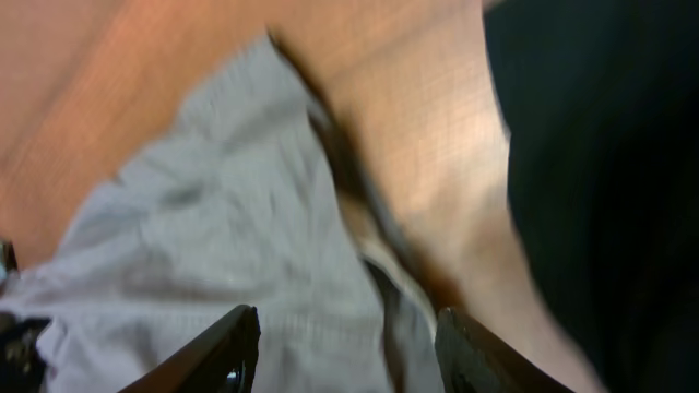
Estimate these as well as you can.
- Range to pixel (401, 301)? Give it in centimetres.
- I'd estimate 18.7 centimetres.
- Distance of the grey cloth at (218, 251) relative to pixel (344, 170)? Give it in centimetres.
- Somewhere around 10.3 centimetres.
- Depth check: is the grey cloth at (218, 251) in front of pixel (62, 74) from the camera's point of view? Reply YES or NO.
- YES
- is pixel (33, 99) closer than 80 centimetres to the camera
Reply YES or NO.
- YES
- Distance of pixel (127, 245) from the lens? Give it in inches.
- Close to 10.5 inches.
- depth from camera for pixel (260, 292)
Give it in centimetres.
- The camera is 22.4 centimetres from pixel (260, 292).
